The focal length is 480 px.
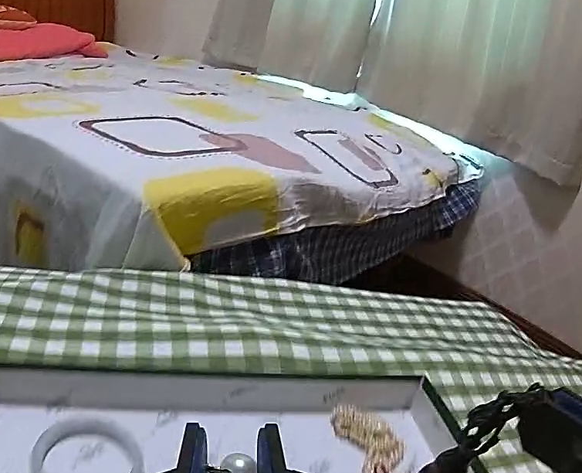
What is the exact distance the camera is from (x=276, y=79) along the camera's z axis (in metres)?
1.954

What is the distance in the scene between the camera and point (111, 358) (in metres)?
0.338

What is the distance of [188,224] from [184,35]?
2.107 meters

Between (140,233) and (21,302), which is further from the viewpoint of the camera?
(140,233)

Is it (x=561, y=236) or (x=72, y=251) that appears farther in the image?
(x=561, y=236)

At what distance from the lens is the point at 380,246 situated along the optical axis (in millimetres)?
1116

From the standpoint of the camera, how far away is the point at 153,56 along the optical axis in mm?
2337

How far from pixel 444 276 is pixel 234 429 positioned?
1.656m

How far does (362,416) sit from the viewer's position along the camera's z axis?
1.076 feet

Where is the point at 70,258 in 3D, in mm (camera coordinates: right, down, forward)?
(-278, 21, 560)

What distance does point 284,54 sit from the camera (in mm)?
1901

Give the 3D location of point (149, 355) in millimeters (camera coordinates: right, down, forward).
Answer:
(-110, 91, 351)

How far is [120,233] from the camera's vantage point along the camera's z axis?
1.623ft

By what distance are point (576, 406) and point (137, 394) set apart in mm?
263

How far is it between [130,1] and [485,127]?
2.079m

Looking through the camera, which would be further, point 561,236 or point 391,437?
point 561,236

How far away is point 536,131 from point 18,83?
1.581 meters

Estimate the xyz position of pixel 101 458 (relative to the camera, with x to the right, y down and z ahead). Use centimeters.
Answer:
(-11.5, 13.3, 25.0)

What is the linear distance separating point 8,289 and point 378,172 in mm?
885

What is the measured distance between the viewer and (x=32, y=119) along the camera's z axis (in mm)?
666

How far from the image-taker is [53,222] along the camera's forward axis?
1.856 feet

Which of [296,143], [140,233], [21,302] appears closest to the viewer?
[21,302]

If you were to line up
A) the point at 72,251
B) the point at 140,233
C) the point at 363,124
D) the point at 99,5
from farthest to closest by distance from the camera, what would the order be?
the point at 99,5 → the point at 363,124 → the point at 72,251 → the point at 140,233
